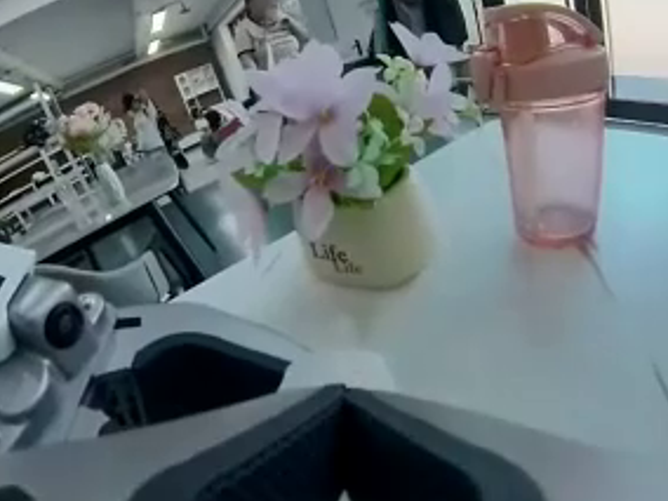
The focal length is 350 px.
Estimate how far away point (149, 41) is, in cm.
437.0
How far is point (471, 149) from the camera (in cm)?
50.5
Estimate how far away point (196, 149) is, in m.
4.972
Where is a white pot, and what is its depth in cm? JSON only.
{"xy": [384, 243], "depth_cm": 27.6}
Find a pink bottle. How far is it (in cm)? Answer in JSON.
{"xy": [542, 59], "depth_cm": 19.5}
